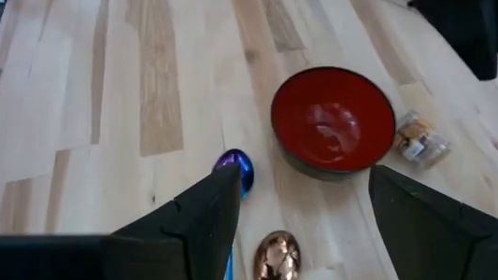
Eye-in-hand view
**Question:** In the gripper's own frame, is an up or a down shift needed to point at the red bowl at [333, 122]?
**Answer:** down

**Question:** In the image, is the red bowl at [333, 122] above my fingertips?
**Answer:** yes

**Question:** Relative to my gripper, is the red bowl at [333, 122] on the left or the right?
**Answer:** right

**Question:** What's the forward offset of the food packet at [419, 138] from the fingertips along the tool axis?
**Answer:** 198 mm

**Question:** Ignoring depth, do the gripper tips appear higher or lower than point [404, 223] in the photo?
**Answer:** higher

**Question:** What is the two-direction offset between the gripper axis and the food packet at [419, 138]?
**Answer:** right by 137 mm, down by 70 mm

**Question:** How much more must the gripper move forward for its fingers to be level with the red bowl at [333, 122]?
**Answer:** 197 mm

